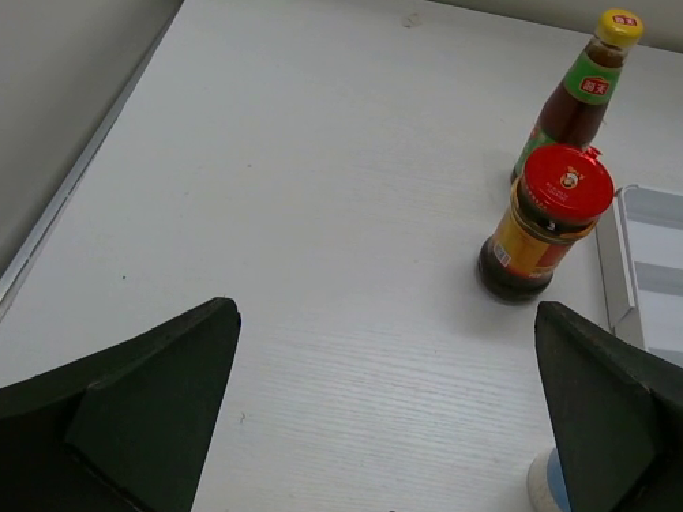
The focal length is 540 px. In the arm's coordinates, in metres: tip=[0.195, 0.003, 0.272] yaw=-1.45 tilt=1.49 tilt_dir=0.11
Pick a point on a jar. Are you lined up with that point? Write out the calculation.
Jar: pixel (563, 191)
Going straight down, the gripper lands at: (327, 490)
Offset right in the picture ≈ 0.136 m
Offset up in the picture ≈ 0.170 m
Picture right, in the arm's axes = (cos(yaw), sin(yaw)) = (cos(-1.45), sin(-1.45)) = (0.121, -0.993)
Picture up, in the arm's axes = (-sin(yaw), cos(yaw)) = (0.993, 0.121)
Move = offset right × picture right + offset up × picture up = 0.136 × (0.121, -0.993) + 0.170 × (0.993, 0.121) = (0.185, -0.114) m
New position = tip + move = (0.195, 0.003) + (0.185, -0.114) = (0.380, -0.111) m
Length of the move = √(0.185² + (-0.114)²) = 0.217 m
Lined up (within 0.02 m)? 0.217 ≥ 0.02, so no
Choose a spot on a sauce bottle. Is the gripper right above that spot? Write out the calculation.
Sauce bottle: pixel (571, 113)
Going straight down, the gripper lands at: (327, 490)
Offset right in the picture ≈ 0.170 m
Offset up in the picture ≈ 0.275 m
Picture right, in the arm's axes = (cos(yaw), sin(yaw)) = (cos(-1.45), sin(-1.45)) = (0.121, -0.993)
Picture up, in the arm's axes = (-sin(yaw), cos(yaw)) = (0.993, 0.121)
Move = offset right × picture right + offset up × picture up = 0.170 × (0.121, -0.993) + 0.275 × (0.993, 0.121) = (0.294, -0.136) m
New position = tip + move = (0.195, 0.003) + (0.294, -0.136) = (0.489, -0.133) m
Length of the move = √(0.294² + (-0.136)²) = 0.324 m
Lined up (within 0.02 m)? 0.324 ≥ 0.02, so no
